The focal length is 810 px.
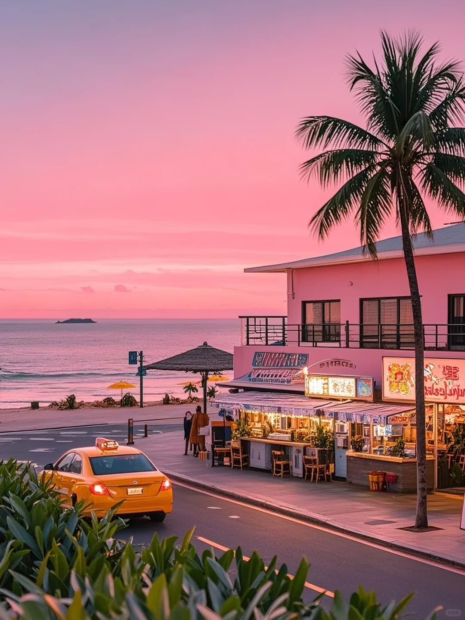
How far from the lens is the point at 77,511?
8.88 metres

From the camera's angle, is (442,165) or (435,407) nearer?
(442,165)

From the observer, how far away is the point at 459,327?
24.1m

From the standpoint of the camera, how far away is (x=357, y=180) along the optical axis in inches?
679

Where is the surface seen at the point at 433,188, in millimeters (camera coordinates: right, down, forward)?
(4241, -2563, 17000)

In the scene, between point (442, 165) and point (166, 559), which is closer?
point (166, 559)

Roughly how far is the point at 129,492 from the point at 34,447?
17126mm

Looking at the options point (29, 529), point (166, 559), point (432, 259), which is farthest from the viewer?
point (432, 259)

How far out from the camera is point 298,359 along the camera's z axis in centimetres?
2692

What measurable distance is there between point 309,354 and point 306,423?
7.59 feet

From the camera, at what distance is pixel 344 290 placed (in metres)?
28.6

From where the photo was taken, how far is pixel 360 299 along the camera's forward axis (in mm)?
27891

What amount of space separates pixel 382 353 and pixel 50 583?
60.8 ft

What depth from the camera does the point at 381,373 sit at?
76.3 feet

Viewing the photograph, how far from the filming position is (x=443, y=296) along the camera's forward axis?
24.4 m

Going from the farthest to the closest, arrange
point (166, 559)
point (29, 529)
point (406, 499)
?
point (406, 499) → point (29, 529) → point (166, 559)

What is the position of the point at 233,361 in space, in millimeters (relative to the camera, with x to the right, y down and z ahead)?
(26, 2110, 32812)

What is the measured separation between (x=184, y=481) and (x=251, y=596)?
61.6 feet

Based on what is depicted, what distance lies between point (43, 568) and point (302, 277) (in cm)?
2531

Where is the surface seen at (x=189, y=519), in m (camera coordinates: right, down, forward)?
(-0.95, 4.62, 17.80)

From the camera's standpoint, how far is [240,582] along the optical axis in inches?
221

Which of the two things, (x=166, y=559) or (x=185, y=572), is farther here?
(x=166, y=559)

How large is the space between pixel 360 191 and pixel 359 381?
7777 millimetres
